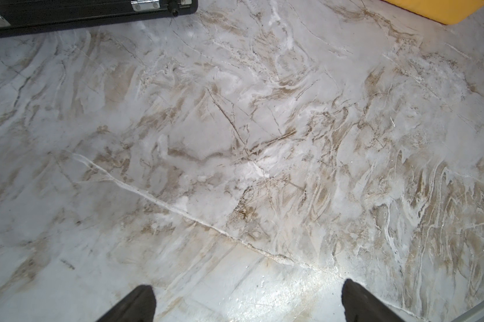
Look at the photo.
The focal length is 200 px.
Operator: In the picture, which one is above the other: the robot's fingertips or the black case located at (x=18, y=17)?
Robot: The black case located at (x=18, y=17).
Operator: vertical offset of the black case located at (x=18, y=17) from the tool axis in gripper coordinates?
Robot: Up by 14.0 cm.
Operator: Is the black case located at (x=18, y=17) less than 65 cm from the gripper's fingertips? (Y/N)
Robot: Y.
